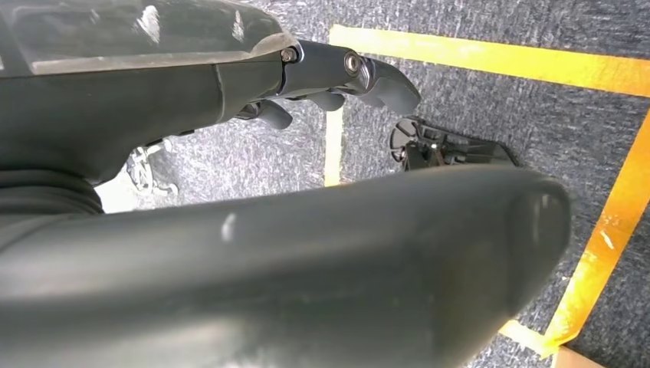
Q1. distance from camera to the surface at (452, 145)? I need it in centimeters. Leave out the unit.
A1. 37.2

Q2. What's the distance to the surface at (572, 124) from the camera position? I need it in centimeters. Leave out the unit.
A2. 30.6

Q3. What's the camera's distance to the surface at (451, 42)? I need it in centimeters. Leave out the unit.
A3. 34.8

